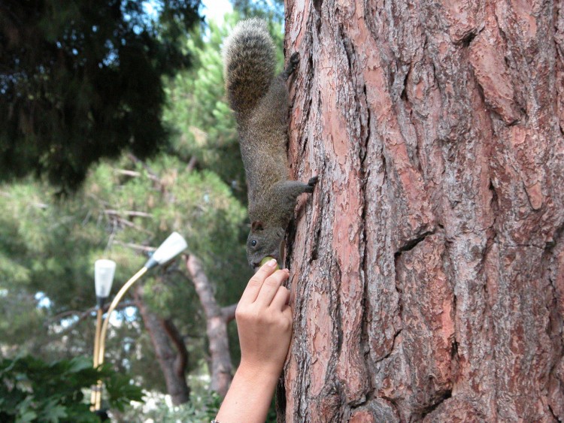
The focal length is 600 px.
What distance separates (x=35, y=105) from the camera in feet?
11.4

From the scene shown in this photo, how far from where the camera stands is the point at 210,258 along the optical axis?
714 centimetres

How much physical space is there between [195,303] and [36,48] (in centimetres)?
631

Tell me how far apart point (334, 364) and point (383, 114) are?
16.2 inches

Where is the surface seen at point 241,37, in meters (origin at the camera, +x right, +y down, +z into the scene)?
(-0.13, -0.57, 1.97)

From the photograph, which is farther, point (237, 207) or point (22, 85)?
point (237, 207)

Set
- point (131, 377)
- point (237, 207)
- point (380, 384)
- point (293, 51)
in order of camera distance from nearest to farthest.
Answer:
point (380, 384) → point (293, 51) → point (131, 377) → point (237, 207)

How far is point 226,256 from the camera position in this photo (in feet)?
24.4

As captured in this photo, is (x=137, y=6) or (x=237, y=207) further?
(x=237, y=207)

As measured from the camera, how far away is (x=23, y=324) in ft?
32.2

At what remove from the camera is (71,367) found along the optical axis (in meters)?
2.98

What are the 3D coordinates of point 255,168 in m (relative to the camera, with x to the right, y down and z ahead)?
(-0.09, -0.14, 2.00)

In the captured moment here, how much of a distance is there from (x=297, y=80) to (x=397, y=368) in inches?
27.4

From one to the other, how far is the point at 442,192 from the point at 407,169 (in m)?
0.07

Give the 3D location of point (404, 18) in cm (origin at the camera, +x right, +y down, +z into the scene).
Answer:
(19, -30, 94)

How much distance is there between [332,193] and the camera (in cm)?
106

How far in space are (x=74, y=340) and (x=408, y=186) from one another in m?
13.0

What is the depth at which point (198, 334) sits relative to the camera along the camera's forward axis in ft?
36.4

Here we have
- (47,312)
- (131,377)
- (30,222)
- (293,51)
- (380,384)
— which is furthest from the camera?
(47,312)

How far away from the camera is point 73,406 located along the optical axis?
9.18 ft

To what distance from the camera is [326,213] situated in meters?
1.07

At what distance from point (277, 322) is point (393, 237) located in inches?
11.5

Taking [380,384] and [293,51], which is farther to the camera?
[293,51]
